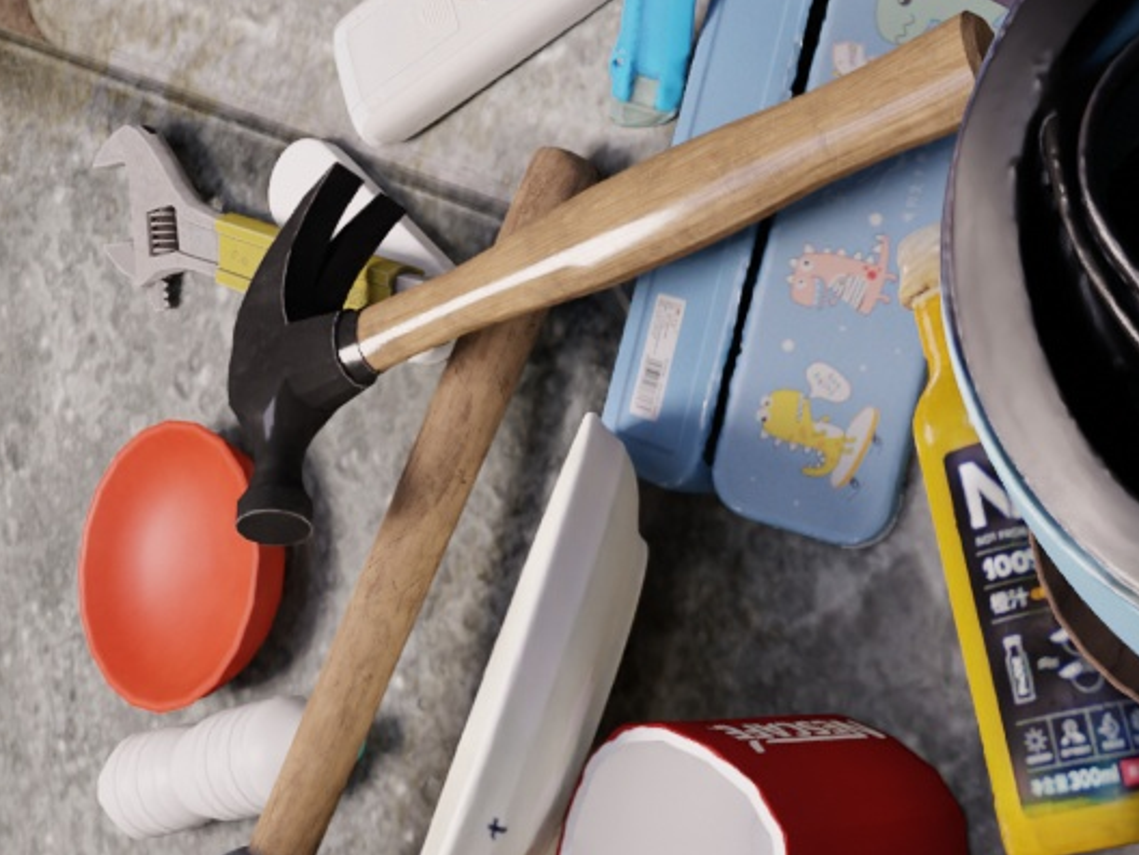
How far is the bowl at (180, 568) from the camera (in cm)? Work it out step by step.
Edge pixels: (180, 420), (180, 710)
Real span ≈ 12.4 cm
Span in the image = 710 − 420 = 290 px
Focal length ≈ 1980 px
Distance = focal length × real span / span in the image = 1980 × 12.4 / 290 = 84.7 cm
